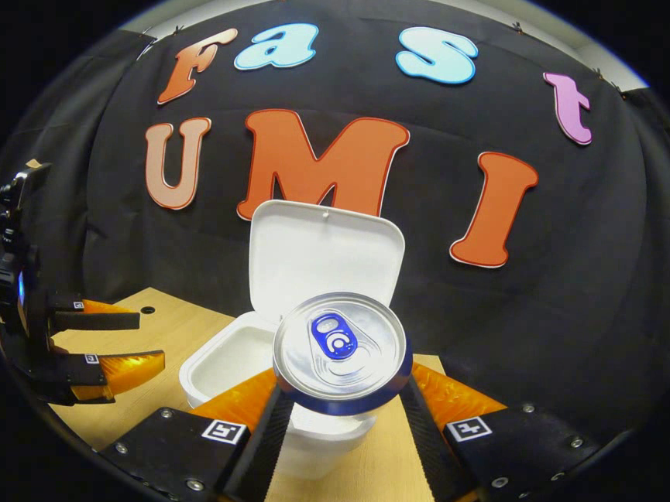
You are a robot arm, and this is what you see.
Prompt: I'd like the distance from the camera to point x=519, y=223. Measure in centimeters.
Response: 44.4 cm

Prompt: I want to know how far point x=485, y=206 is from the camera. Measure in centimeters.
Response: 45.0 cm

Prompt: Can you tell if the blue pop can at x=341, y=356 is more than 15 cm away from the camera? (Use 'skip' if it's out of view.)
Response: no

